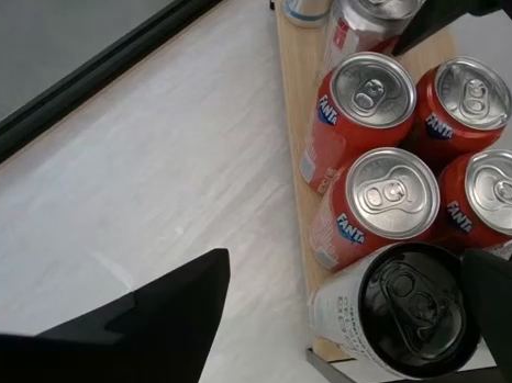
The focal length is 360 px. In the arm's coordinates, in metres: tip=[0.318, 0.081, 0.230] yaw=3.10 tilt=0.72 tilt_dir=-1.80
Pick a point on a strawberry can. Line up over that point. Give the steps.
Strawberry can: at (378, 209)
Going straight down, the gripper lands at: (280, 308)
Error right in the image ≈ 0.038 m
Error up in the image ≈ 0.043 m
Image right, in the arm's axes = (cos(yaw), sin(yaw)) = (cos(3.10), sin(3.10)) = (-0.999, 0.042)
Image up, in the arm's axes = (-sin(yaw), cos(yaw)) = (-0.042, -0.999)
Move = error right × image right + error up × image up = 0.038 × (-0.999, 0.042) + 0.043 × (-0.042, -0.999) = (-0.040, -0.041) m
New position = tip + move = (0.318, 0.081) + (-0.040, -0.041) = (0.278, 0.040) m
Length of the move = √((-0.040)² + (-0.041)²) = 0.057 m
Already lined up (within 0.02 m)? 0.057 ≥ 0.02, so no
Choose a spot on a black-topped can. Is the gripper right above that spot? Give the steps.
Black-topped can: at (390, 311)
Going straight down, the gripper lands at: (280, 308)
Error right in the image ≈ 0.030 m
Error up in the image ≈ -0.013 m
Image right, in the arm's axes = (cos(yaw), sin(yaw)) = (cos(3.10), sin(3.10)) = (-0.999, 0.042)
Image up, in the arm's axes = (-sin(yaw), cos(yaw)) = (-0.042, -0.999)
Move = error right × image right + error up × image up = 0.030 × (-0.999, 0.042) + (-0.013) × (-0.042, -0.999) = (-0.029, 0.014) m
New position = tip + move = (0.318, 0.081) + (-0.029, 0.014) = (0.289, 0.095) m
Length of the move = √((-0.029)² + 0.014²) = 0.032 m
Lined up (within 0.02 m)? 0.032 ≥ 0.02, so no
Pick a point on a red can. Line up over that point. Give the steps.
Red can: at (364, 119)
Going straight down, the gripper lands at: (280, 308)
Error right in the image ≈ 0.033 m
Error up in the image ≈ 0.097 m
Image right, in the arm's axes = (cos(yaw), sin(yaw)) = (cos(3.10), sin(3.10)) = (-0.999, 0.042)
Image up, in the arm's axes = (-sin(yaw), cos(yaw)) = (-0.042, -0.999)
Move = error right × image right + error up × image up = 0.033 × (-0.999, 0.042) + 0.097 × (-0.042, -0.999) = (-0.037, -0.096) m
New position = tip + move = (0.318, 0.081) + (-0.037, -0.096) = (0.281, -0.015) m
Length of the move = √((-0.037)² + (-0.096)²) = 0.103 m
Already lined up (within 0.02 m)? 0.103 ≥ 0.02, so no
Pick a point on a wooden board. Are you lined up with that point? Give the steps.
Wooden board: at (300, 40)
Going straight down, the gripper lands at: (280, 308)
Error right in the image ≈ 0.008 m
Error up in the image ≈ 0.264 m
Image right, in the arm's axes = (cos(yaw), sin(yaw)) = (cos(3.10), sin(3.10)) = (-0.999, 0.042)
Image up, in the arm's axes = (-sin(yaw), cos(yaw)) = (-0.042, -0.999)
Move = error right × image right + error up × image up = 0.008 × (-0.999, 0.042) + 0.264 × (-0.042, -0.999) = (-0.019, -0.263) m
New position = tip + move = (0.318, 0.081) + (-0.019, -0.263) = (0.299, -0.182) m
Length of the move = √((-0.019)² + (-0.263)²) = 0.264 m
Lined up (within 0.02 m)? 0.264 ≥ 0.02, so no
